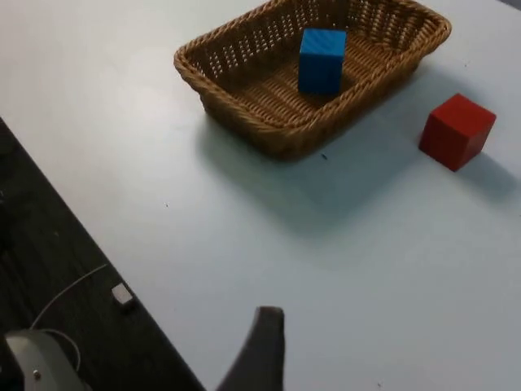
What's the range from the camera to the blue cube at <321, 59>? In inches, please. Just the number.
22.2
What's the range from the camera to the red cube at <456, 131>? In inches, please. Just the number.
19.8
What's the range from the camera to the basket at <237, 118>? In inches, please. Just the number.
19.7
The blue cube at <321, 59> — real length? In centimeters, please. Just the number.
7.5
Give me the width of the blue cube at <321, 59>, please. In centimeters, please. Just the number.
4.8
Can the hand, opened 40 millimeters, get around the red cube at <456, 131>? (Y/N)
N
